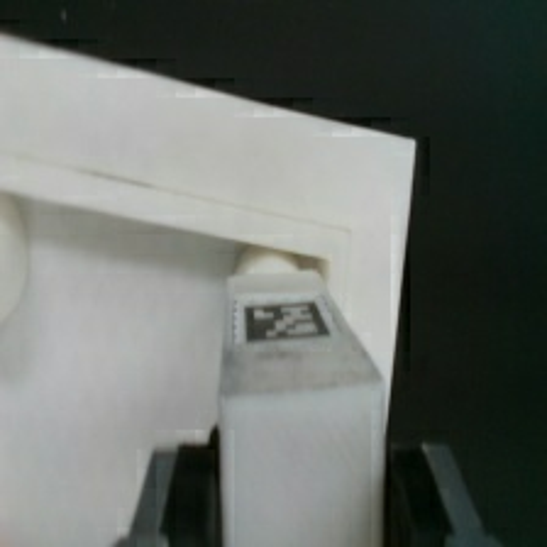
What is the distance between the camera and the spot at (301, 159) (m)? Answer: It's 0.134 m away.
closest to cam between the spot at (448, 164) and the spot at (318, 323)? Answer: The spot at (318, 323) is closest.
how far away is the spot at (169, 379) from the camera in this shot
Report lengths in m. Answer: The camera is 0.168 m from the spot at (169, 379).
Between the spot at (3, 230) and the spot at (250, 433), which is at greater depth? Answer: That would be the spot at (3, 230).
Camera distance of the spot at (167, 355) (m)? Answer: Looks like 0.166 m.
Give an estimate of the distance between the spot at (250, 433) and the spot at (301, 159). Report lengths in m. Answer: Somewhere around 0.074 m.
